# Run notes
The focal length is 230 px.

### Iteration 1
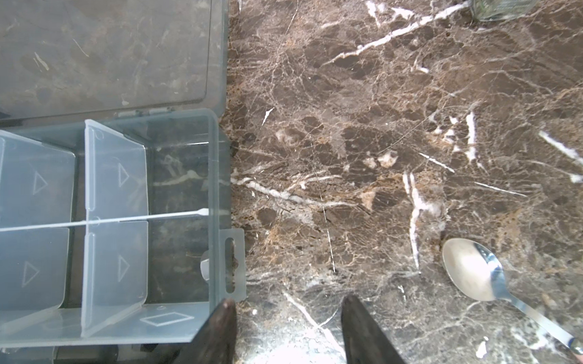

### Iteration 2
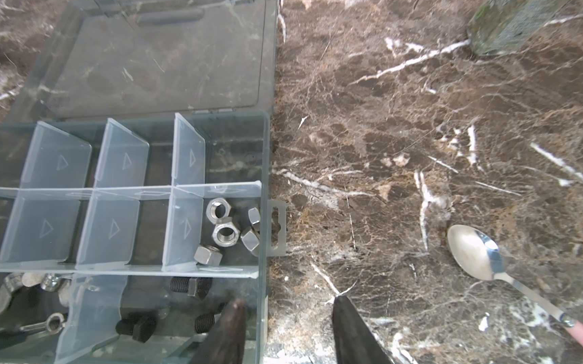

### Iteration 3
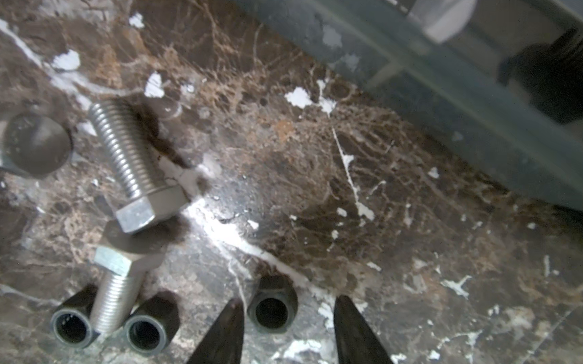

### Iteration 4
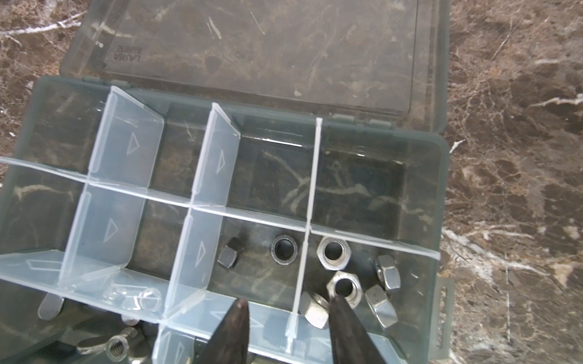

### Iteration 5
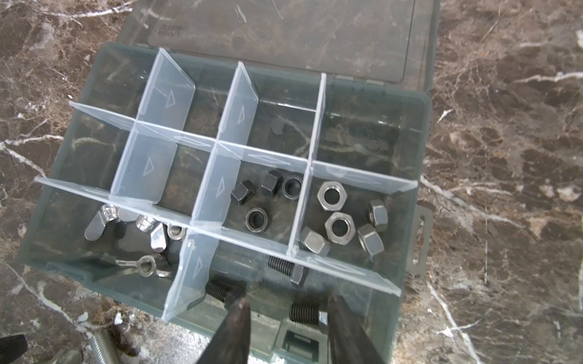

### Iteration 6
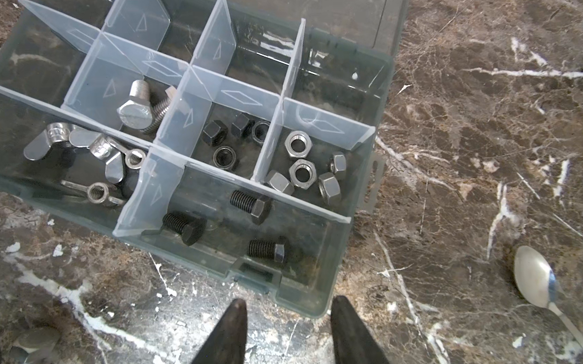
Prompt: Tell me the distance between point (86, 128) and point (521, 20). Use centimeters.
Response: 45.9 cm.

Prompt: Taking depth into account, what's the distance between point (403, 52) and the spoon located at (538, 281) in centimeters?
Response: 23.2 cm.

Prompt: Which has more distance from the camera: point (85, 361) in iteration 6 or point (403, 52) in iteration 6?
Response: Point (403, 52) in iteration 6.

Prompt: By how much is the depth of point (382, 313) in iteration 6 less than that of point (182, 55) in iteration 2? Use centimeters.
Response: 9.0 cm.

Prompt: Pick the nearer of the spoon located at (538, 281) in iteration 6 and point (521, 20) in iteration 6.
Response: The spoon located at (538, 281) in iteration 6.

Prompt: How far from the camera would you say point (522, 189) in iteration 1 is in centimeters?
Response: 18.2 cm.

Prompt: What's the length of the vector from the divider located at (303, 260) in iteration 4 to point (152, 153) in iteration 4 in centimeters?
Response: 16.0 cm.

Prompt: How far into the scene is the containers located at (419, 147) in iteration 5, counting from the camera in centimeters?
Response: 16.4 cm.

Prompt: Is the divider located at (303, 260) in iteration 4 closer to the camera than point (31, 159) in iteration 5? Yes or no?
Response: Yes.

